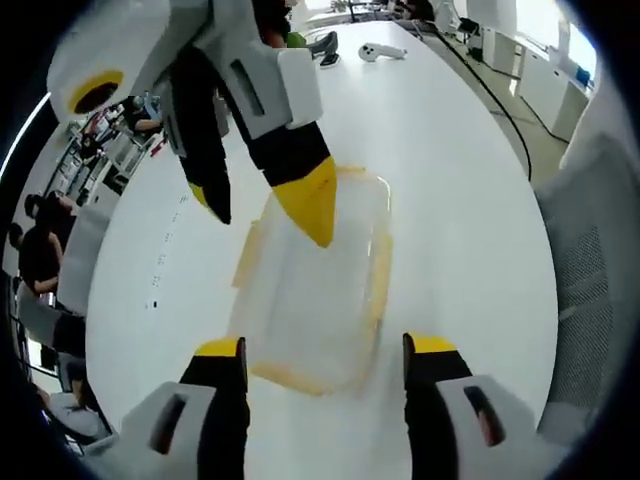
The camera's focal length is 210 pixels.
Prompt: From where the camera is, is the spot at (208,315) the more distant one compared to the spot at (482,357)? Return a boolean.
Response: True

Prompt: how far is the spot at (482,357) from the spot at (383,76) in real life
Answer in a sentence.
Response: They're about 54.9 centimetres apart.

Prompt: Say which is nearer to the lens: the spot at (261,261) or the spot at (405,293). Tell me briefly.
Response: The spot at (405,293), it seems.

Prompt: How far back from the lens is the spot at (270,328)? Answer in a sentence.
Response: The depth is 21.0 centimetres.

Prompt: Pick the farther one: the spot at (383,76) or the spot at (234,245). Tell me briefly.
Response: The spot at (383,76).

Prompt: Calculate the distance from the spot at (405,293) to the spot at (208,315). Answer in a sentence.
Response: It's about 23.9 centimetres.

